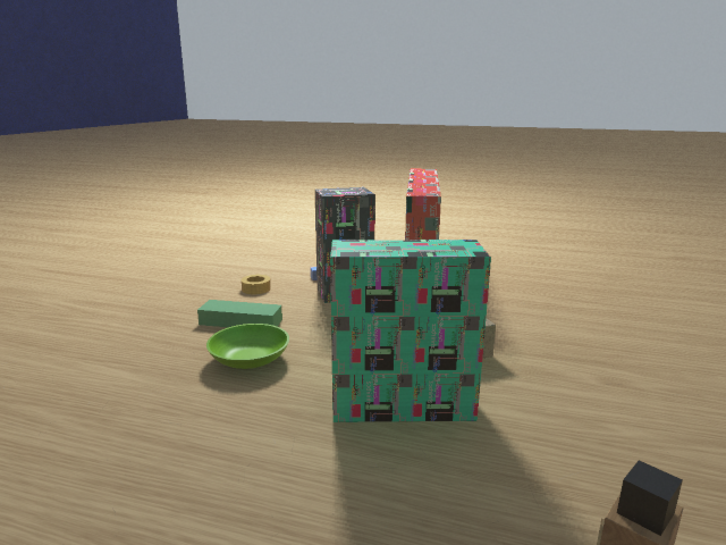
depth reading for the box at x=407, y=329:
53.8 centimetres.
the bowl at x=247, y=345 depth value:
73.0 centimetres.
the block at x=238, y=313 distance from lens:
78.6 centimetres.
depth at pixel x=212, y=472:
49.7 centimetres.
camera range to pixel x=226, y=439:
54.4 centimetres.
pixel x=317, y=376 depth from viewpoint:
66.4 centimetres.
